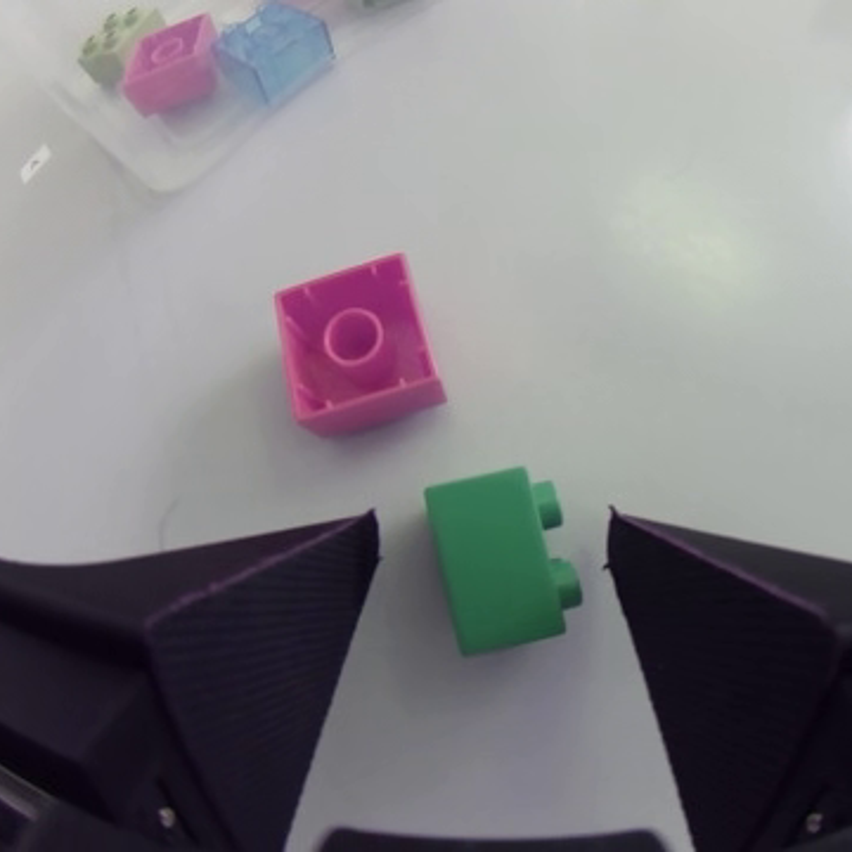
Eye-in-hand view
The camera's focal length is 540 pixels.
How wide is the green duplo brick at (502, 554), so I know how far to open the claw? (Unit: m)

0.020 m.

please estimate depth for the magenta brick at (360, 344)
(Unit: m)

0.119 m.

